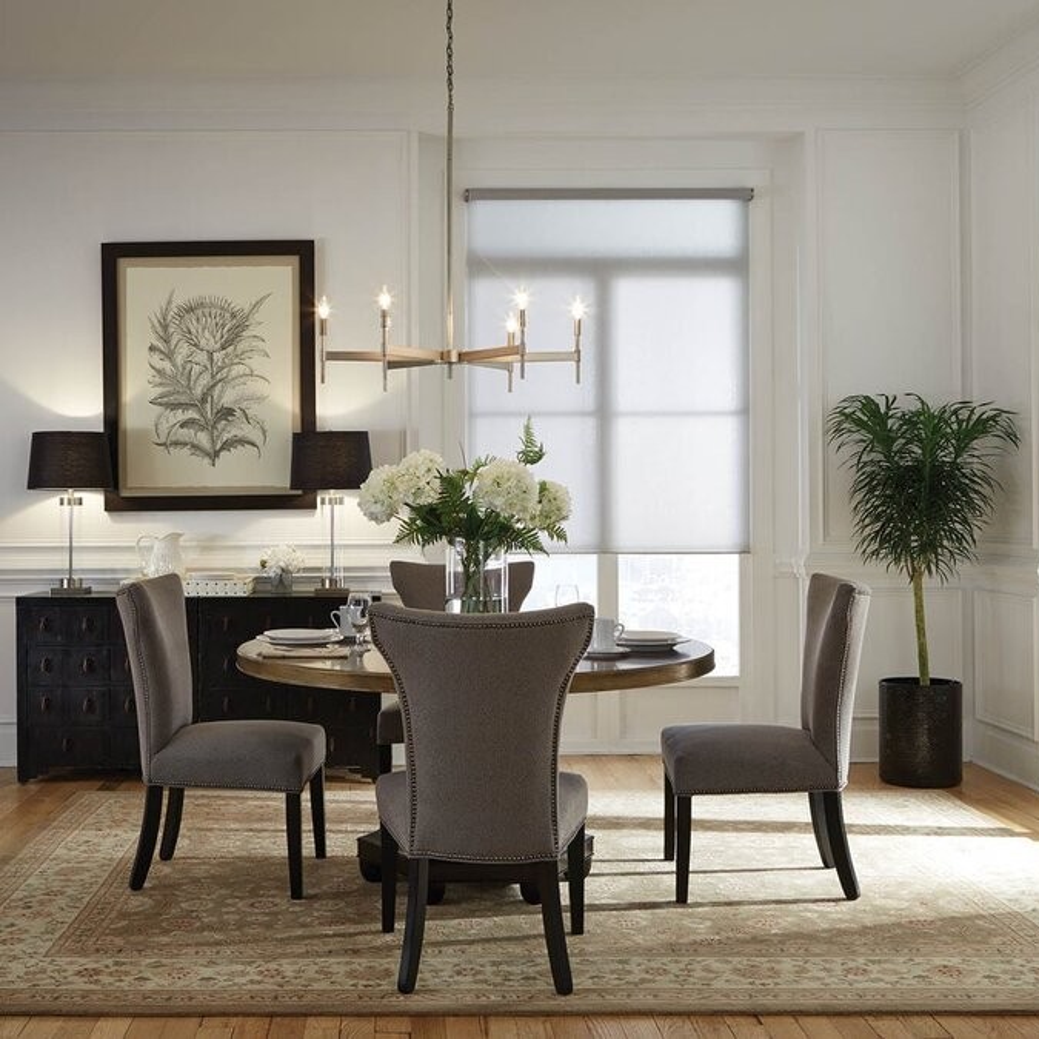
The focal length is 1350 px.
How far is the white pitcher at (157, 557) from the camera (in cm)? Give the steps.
Opposite edges: (137, 554), (182, 554)
Real size ≈ 19.9 cm
Size in pixels = 182 - 137 = 45 px
Depth = focal length · real size / size in pixels = 1350 · 19.9 / 45 = 597.0 cm
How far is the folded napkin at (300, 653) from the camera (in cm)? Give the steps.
Opposite edges: (258, 653), (352, 653)
Real size ≈ 26.9 cm
Size in pixels = 352 - 258 = 94 px
Depth = focal length · real size / size in pixels = 1350 · 26.9 / 94 = 386.3 cm
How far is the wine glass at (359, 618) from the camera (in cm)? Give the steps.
Opposite edges: (358, 593), (358, 645)
Real size ≈ 15.8 cm
Size in pixels = 645 - 593 = 52 px
Depth = focal length · real size / size in pixels = 1350 · 15.8 / 52 = 410.2 cm
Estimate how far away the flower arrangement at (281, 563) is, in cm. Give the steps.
Opposite edges: (258, 563), (305, 563)
Real size ≈ 19.7 cm
Size in pixels = 305 - 258 = 47 px
Depth = focal length · real size / size in pixels = 1350 · 19.7 / 47 = 565.9 cm
